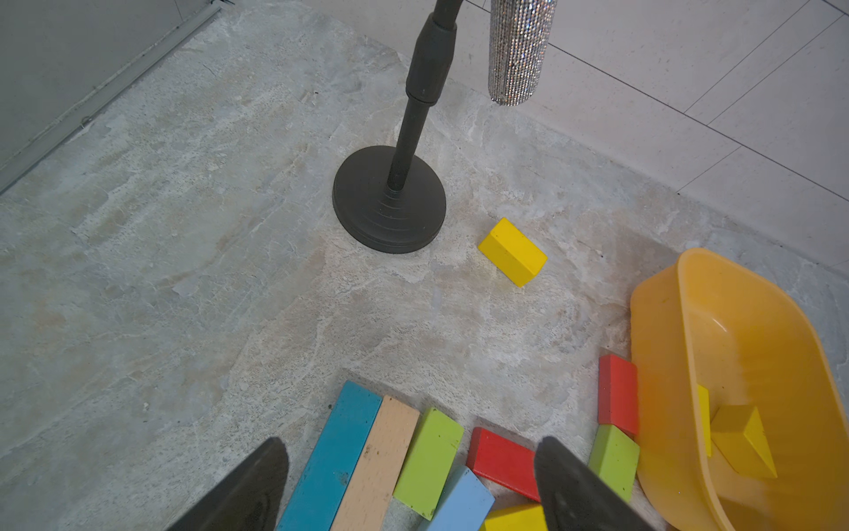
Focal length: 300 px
(1) In this image, would the yellow block at [505, 246] be right or left of the teal block at [323, 483]?
Solution: right
(2) Going from the microphone stand at [387, 186] to the red block at [499, 459], what are the camera-frame left/right, up/down and forward/back distances? I need it in centimeters.
Solution: right: 8.6 centimetres, then down: 20.0 centimetres, then back: 6.0 centimetres
(3) Hey, if I nudge the gripper 10 centimetres forward, are the fingertips going to end up past the yellow block at [505, 246]?
Solution: no
(4) The yellow block at [505, 246] doesn't move. Which direction in the frame, up or down, does the teal block at [323, 483] have to travel to reach it?
Solution: up
(5) To get to the microphone stand at [387, 186], which way along the depth axis does the teal block at [323, 483] move, closer to the camera or farther from it?
Solution: farther
